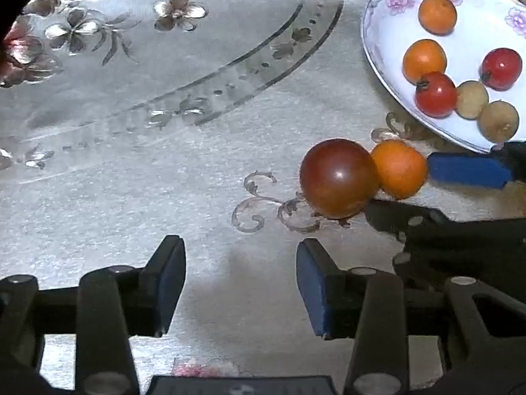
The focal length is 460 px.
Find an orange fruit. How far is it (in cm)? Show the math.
Pixel: (403, 168)
Endpoints: (393, 140), (410, 195)
Size in the image = √((410 - 393)² + (195 - 140)²) = 58 px
Real size ≈ 3.2 cm
Depth = focal length × real size / size in the image = 460 × 3.2 / 58 = 25.4 cm
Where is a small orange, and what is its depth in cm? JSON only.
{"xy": [437, 13], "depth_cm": 32.1}
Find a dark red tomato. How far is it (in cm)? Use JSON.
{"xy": [434, 92], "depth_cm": 27.0}
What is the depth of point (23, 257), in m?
0.220
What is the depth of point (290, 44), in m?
0.331
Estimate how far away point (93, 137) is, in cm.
27.4
